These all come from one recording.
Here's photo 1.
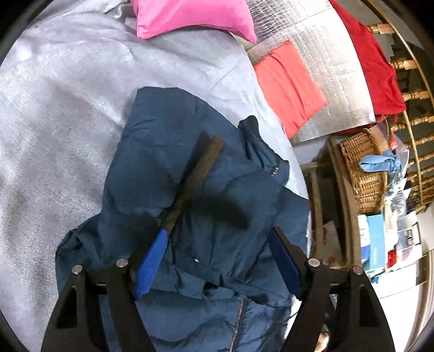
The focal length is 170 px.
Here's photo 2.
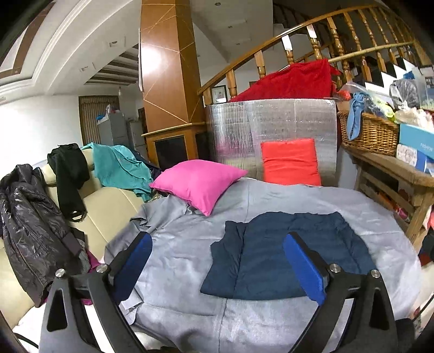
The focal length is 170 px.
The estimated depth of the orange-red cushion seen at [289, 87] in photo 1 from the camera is 593 mm.
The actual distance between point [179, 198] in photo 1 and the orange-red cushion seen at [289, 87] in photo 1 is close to 730 mm.
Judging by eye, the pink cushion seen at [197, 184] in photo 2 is 763 mm from the camera.
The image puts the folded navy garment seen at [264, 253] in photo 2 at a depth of 407 mm.
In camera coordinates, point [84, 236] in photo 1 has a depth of 94 mm.
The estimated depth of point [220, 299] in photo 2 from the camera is 353 mm.
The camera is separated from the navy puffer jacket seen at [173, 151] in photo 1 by 149 mm.
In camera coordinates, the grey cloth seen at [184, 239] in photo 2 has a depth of 621 mm.
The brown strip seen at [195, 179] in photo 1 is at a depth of 150 mm.
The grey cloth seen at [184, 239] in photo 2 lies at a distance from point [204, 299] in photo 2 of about 292 mm.
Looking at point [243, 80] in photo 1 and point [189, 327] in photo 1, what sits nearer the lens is point [189, 327] in photo 1.
